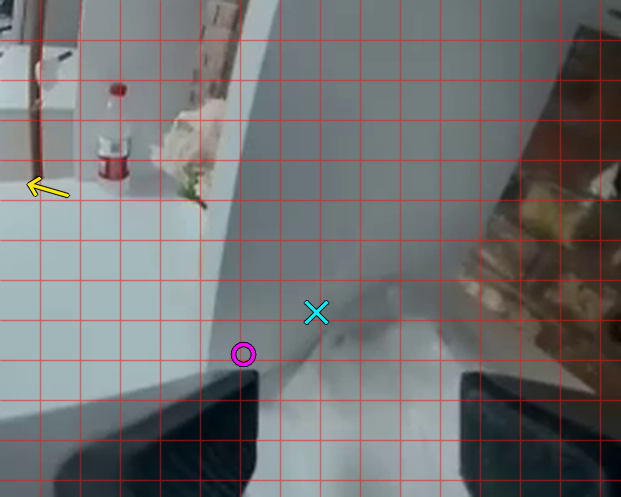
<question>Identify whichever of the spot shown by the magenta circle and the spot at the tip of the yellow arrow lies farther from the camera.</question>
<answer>The spot at the tip of the yellow arrow</answer>
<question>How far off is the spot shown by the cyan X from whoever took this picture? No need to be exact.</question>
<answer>Approx. 18 cm</answer>
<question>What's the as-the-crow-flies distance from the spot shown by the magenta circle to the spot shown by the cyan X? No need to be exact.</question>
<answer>Approx. 4 cm</answer>
